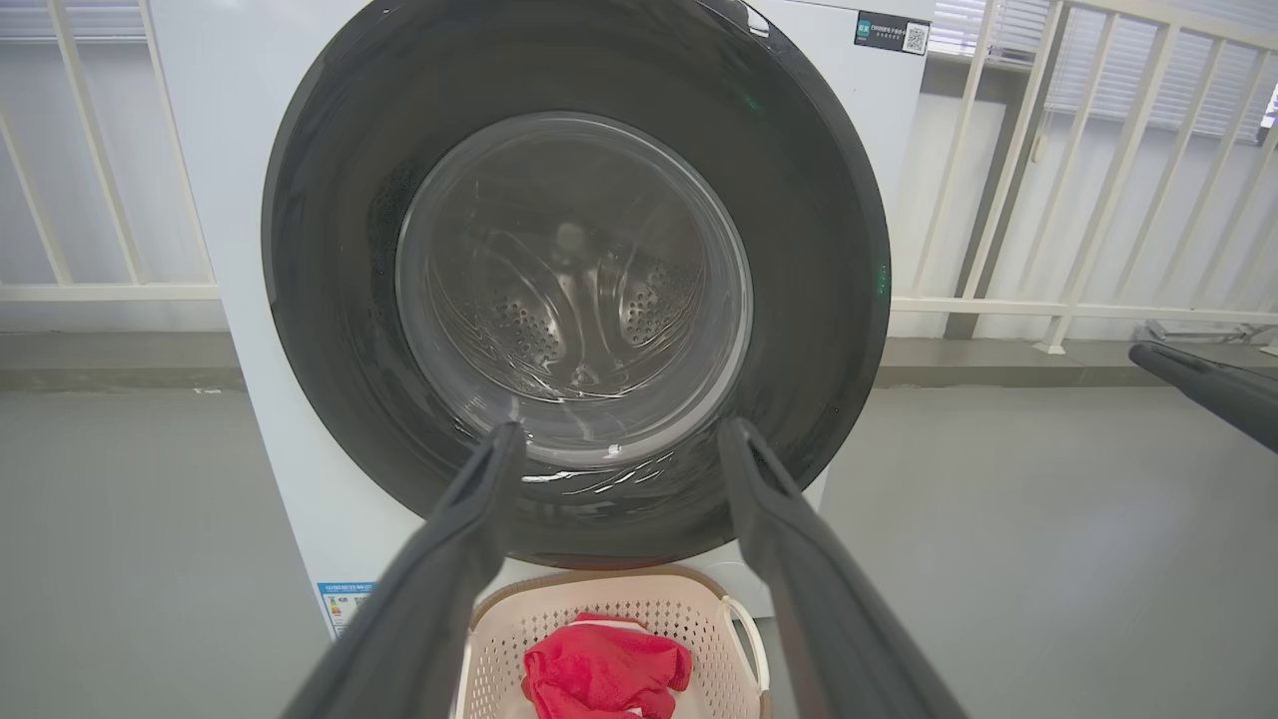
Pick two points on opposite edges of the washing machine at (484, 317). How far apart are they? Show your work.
Real size ≈ 53.0 cm
Edge pixels: (227, 317), (886, 317)
Size in pixels = 886 - 227 = 659 px
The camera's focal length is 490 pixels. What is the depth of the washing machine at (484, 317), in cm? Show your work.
Distance = focal length × real size / size in pixels = 490 × 53.0 / 659 = 39.4 cm
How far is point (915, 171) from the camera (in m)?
1.327
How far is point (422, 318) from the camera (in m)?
0.450
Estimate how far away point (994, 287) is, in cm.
154.2
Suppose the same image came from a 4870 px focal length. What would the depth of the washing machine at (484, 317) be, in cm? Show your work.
Distance = focal length × real size / size in pixels = 4870 × 53.0 / 659 = 391.7 cm
